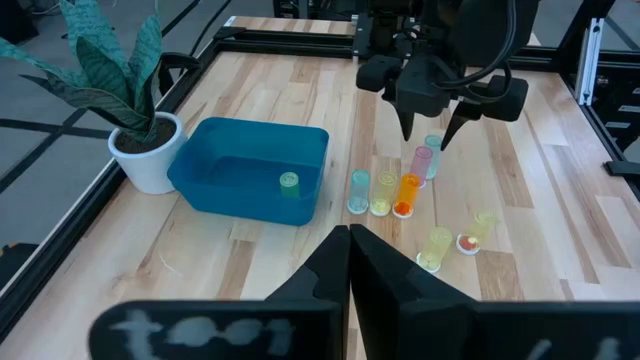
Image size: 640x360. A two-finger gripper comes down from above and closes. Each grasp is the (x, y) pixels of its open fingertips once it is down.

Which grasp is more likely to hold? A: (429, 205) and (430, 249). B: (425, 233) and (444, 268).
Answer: B

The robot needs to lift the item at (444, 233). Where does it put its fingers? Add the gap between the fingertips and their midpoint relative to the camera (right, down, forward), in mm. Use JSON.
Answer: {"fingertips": [[414, 247], [453, 252]], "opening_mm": 42, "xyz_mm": [124, 75, 359]}

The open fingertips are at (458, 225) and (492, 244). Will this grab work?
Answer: Yes

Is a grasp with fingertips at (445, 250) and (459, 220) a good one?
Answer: No

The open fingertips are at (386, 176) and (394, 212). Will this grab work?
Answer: Yes

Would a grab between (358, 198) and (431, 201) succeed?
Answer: No

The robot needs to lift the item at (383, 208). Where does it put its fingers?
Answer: [[365, 199], [424, 196]]

